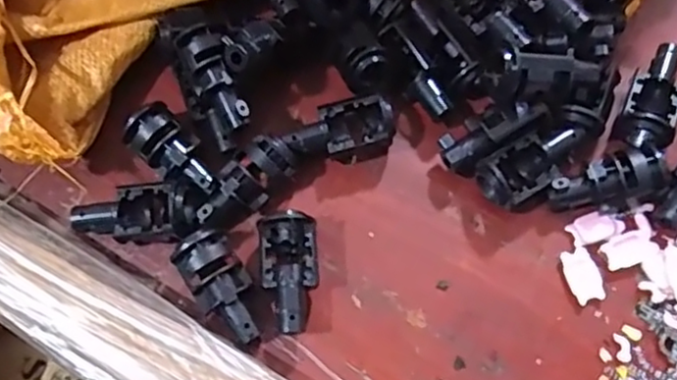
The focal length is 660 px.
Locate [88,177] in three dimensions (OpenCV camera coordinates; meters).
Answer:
(-0.125, -0.006, 0.334)

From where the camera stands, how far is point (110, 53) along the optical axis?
0.325 m

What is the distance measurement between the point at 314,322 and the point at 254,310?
0.091 feet

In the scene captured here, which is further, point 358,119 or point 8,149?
point 358,119

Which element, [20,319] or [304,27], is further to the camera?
[304,27]

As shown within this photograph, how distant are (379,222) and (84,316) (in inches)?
5.47

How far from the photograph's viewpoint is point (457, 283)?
1.000 ft

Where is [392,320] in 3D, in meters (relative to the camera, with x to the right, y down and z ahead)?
(0.025, 0.060, 0.301)

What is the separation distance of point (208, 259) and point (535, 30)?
0.183m

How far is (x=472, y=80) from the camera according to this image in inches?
12.43

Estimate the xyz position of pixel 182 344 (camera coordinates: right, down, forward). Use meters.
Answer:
(-0.067, 0.066, 0.285)

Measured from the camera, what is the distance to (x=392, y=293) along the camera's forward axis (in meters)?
0.305

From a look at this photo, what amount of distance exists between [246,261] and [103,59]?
0.399 feet

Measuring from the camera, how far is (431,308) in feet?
0.990

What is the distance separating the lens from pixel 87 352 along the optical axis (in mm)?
286

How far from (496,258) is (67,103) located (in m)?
0.216

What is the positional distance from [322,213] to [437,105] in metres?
0.076

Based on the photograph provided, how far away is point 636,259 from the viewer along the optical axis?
0.299 m

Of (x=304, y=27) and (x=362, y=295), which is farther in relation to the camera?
(x=304, y=27)

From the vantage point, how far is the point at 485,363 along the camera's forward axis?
0.292 metres

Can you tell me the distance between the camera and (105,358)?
0.285 meters
